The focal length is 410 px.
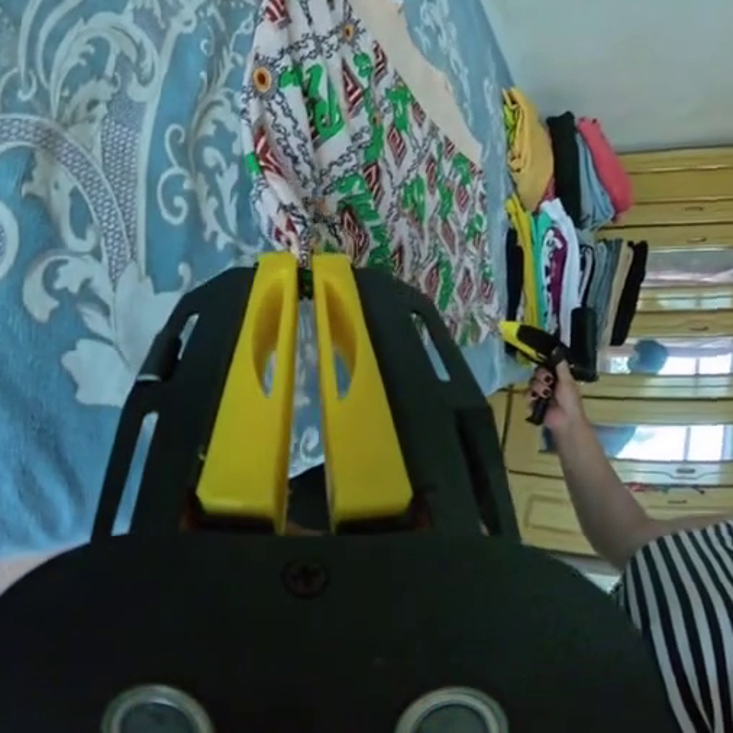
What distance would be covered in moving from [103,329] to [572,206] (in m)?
1.59

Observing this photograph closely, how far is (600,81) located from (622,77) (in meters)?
0.09

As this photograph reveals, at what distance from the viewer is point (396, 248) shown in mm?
427

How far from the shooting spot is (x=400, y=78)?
40.8 centimetres

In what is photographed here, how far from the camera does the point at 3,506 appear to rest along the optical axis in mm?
128

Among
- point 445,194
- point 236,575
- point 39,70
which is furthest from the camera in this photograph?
point 445,194

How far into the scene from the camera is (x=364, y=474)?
73 mm

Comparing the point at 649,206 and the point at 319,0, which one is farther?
the point at 649,206

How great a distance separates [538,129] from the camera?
3.824 ft

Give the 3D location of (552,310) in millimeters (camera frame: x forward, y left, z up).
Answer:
(1018, -491, 126)

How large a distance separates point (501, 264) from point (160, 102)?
2.973 feet

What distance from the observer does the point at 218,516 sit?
66 millimetres

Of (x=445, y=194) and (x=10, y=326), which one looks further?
(x=445, y=194)

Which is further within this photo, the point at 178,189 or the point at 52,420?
the point at 178,189

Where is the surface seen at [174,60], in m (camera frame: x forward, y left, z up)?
(0.163, 0.104, 0.165)

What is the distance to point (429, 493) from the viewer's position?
7.2cm

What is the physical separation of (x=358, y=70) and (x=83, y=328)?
0.34 meters

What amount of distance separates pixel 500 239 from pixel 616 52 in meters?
0.93

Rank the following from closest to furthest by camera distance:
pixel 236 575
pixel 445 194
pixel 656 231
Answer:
1. pixel 236 575
2. pixel 445 194
3. pixel 656 231

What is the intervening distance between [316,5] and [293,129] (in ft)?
0.42

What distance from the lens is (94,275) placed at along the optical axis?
155 millimetres

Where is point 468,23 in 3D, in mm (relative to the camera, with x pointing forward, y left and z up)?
(713, -275, 768)

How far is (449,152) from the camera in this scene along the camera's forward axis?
56.9 centimetres
